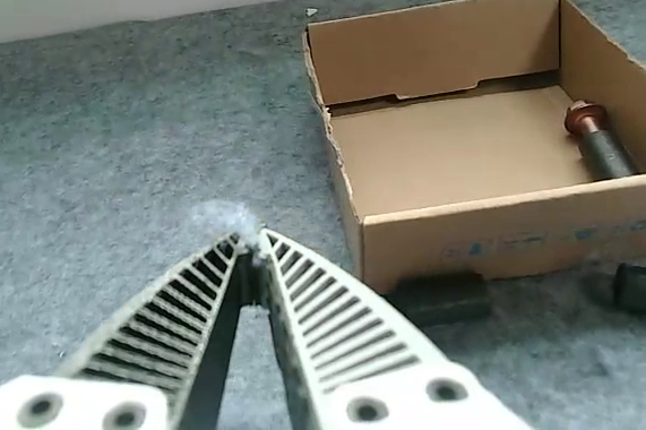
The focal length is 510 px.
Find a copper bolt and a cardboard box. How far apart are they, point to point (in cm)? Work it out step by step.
Copper bolt: at (586, 118), depth ≈ 26.9 cm
Cardboard box: at (444, 99), depth ≈ 31.6 cm
Offset across the image ≈ 6.2 cm
Depth offset = 31.6 - 26.9 = 4.7 cm
Straight-line distance = √(offset across the image² + depth offset²) = √(6.2² + 4.7²) = 7.8 cm
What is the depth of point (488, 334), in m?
0.21
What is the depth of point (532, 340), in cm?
20.4
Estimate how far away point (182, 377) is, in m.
0.08
